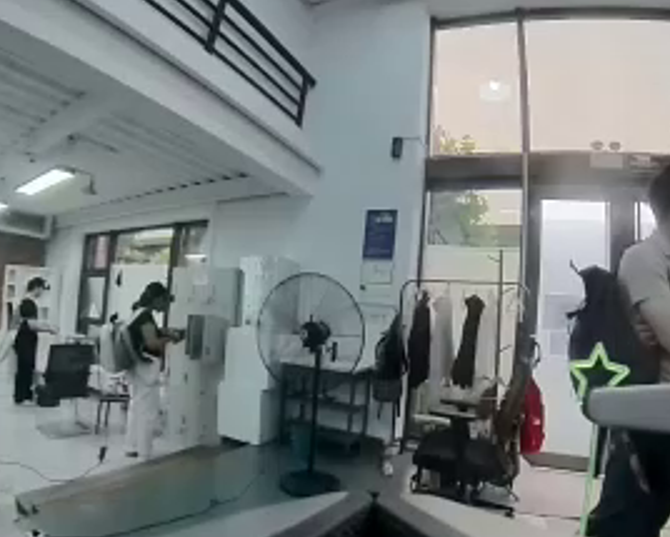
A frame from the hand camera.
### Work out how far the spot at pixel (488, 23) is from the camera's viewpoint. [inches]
Roughly 137.8 in from the viewpoint.

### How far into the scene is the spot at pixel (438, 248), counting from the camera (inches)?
Close to 133.5 in.

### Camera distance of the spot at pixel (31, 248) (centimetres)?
Looks like 505.2 cm.

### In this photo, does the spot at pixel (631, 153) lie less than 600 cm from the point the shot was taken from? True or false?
true

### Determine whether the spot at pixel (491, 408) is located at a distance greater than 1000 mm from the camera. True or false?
true

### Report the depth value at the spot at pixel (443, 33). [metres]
The spot at pixel (443, 33) sits about 3.717 m away.

